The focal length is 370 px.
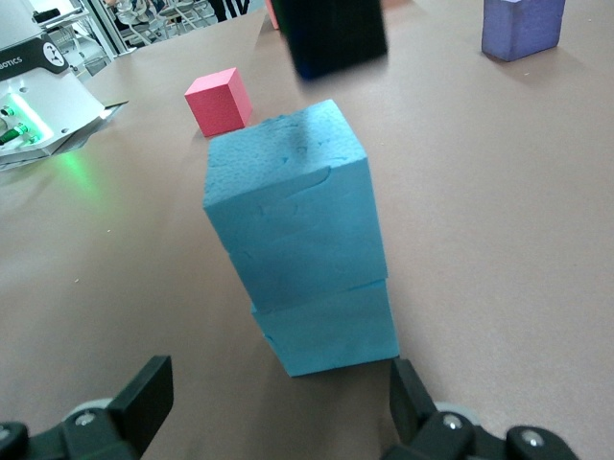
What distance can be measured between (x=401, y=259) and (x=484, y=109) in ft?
0.700

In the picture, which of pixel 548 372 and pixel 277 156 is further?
pixel 548 372

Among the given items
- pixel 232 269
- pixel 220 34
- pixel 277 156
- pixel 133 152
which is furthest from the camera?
pixel 220 34

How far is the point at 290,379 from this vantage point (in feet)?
0.680

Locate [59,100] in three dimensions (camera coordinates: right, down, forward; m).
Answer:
(-0.411, -0.217, 0.605)

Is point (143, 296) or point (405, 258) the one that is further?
point (143, 296)

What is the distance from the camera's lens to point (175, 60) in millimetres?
908

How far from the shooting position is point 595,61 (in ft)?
1.244

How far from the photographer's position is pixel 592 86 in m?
0.347

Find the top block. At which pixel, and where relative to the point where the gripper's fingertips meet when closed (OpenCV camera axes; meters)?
(293,211), offset (0.005, -0.067, -0.030)

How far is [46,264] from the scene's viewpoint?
36.3cm

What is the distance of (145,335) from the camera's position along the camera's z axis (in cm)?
26.0

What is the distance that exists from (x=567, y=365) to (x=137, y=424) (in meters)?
0.187

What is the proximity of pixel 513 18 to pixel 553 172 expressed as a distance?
230 millimetres

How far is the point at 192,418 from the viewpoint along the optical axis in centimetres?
20.4

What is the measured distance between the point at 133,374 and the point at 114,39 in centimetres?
137.2

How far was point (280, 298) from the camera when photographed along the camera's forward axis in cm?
16.3

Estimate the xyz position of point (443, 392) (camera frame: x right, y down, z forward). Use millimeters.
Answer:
(66, 79, 180)
